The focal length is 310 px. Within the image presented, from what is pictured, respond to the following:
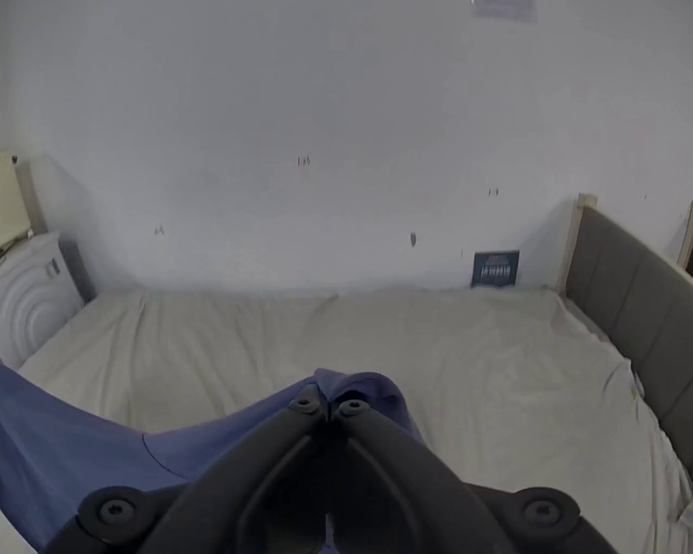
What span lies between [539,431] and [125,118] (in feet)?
5.14

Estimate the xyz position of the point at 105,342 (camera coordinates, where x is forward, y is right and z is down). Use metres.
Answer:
(0.849, -0.841, 0.250)

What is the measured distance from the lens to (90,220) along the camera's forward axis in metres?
1.08

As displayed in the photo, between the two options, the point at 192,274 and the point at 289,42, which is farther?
the point at 192,274

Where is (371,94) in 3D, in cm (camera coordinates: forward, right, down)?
(79.0, 8.0, -53.3)

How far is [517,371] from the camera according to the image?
66.8cm

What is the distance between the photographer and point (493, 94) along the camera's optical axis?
2.467ft

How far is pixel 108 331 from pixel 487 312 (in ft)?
4.33

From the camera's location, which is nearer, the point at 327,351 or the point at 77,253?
the point at 327,351

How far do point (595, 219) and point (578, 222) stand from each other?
9.8 cm

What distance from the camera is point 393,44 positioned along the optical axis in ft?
2.32

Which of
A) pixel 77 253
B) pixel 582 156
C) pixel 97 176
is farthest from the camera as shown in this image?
pixel 77 253

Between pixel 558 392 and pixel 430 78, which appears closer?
pixel 558 392

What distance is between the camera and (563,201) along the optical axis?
0.89 metres

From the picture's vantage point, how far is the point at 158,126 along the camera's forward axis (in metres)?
0.86

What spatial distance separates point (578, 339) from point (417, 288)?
56.2 centimetres

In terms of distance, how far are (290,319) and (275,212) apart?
0.36 meters

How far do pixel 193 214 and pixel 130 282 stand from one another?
57.2cm

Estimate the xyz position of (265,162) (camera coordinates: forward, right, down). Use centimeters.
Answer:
(91.5, -25.9, -36.7)

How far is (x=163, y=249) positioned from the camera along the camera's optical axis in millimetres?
1113

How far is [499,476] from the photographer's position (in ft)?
1.51

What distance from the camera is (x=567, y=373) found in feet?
2.03

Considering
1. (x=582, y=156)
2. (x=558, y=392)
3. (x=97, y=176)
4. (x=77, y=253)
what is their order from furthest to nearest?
(x=77, y=253) > (x=97, y=176) > (x=582, y=156) > (x=558, y=392)
